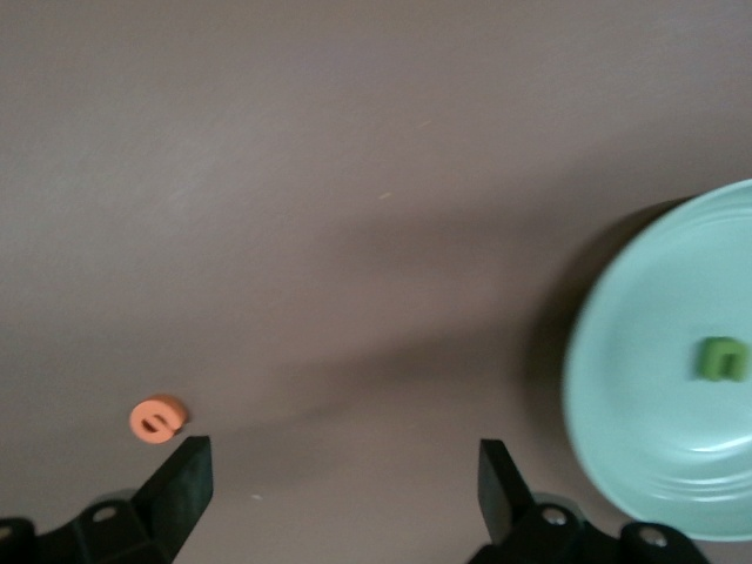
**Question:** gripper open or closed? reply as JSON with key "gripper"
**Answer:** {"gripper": "open"}

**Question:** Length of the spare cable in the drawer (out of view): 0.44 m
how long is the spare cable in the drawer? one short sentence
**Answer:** The spare cable is 0.44 m long.

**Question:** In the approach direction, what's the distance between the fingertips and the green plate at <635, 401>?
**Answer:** 8.6 cm

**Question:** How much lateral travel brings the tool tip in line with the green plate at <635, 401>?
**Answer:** 15.5 cm right

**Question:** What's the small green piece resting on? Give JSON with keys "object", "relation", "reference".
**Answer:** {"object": "small green piece", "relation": "on", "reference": "mint plate"}

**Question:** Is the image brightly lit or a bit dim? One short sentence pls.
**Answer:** It's a bit dim, with soft shadows across the surface.

